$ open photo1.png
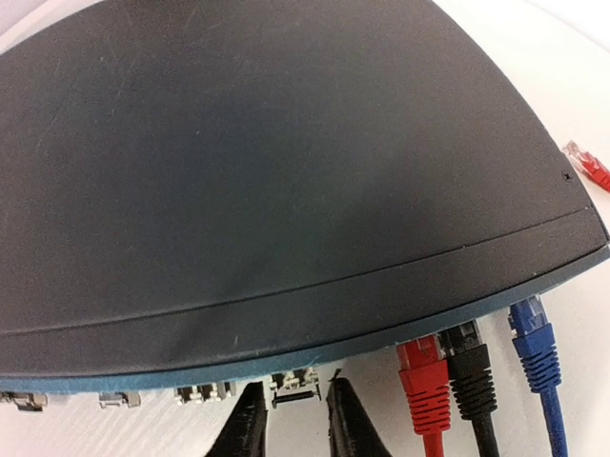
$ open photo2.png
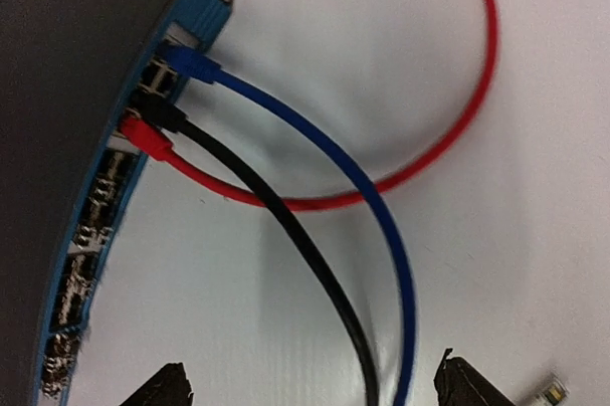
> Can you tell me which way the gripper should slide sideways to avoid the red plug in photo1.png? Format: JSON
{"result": "left"}
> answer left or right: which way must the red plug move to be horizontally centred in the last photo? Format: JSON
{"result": "right"}
